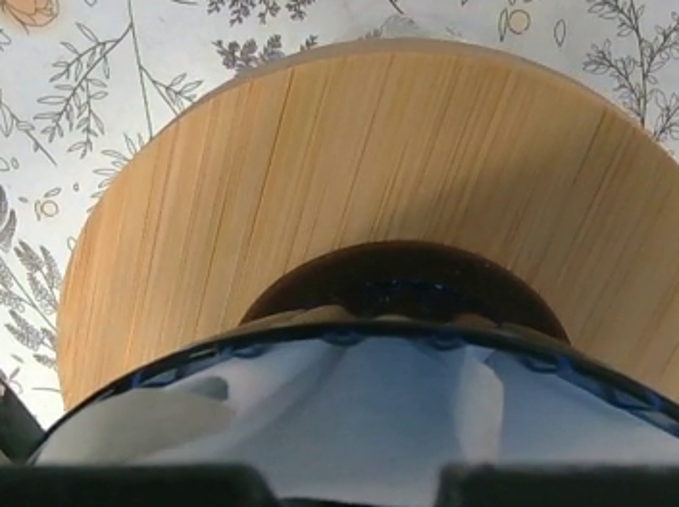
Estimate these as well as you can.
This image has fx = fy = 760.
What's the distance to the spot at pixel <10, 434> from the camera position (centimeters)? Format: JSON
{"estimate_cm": 33.3}
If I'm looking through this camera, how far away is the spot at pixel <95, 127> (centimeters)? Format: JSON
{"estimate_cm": 26.9}
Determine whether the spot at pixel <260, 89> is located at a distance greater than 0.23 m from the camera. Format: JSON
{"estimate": false}
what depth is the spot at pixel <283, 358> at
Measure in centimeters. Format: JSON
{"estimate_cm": 8.5}
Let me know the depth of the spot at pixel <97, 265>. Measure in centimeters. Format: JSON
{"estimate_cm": 13.0}
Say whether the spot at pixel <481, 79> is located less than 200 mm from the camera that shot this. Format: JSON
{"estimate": true}
